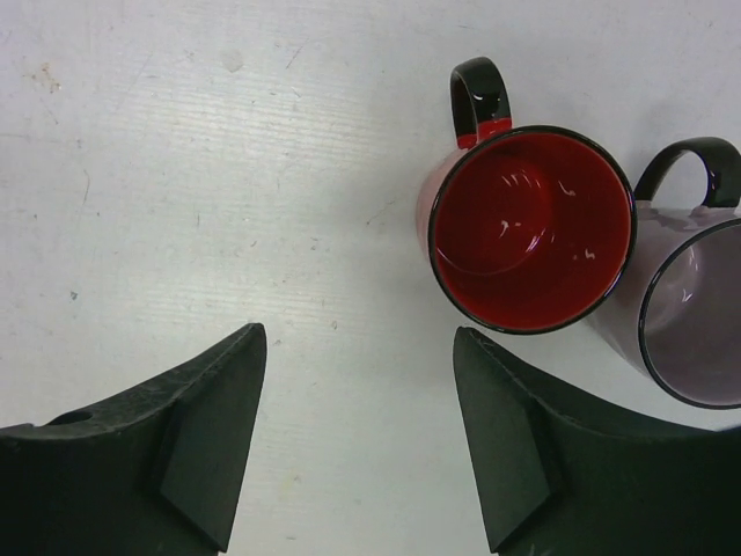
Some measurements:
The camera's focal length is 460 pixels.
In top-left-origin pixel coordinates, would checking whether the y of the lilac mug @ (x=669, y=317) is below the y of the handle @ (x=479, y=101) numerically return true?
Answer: no
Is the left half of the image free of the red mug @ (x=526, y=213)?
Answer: yes
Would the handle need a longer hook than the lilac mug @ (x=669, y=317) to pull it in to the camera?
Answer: no
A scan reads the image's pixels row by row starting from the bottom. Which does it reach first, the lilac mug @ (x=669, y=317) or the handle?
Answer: the lilac mug
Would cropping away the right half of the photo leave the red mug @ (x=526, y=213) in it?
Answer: no
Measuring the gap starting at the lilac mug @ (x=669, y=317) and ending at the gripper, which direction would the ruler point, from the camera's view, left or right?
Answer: left
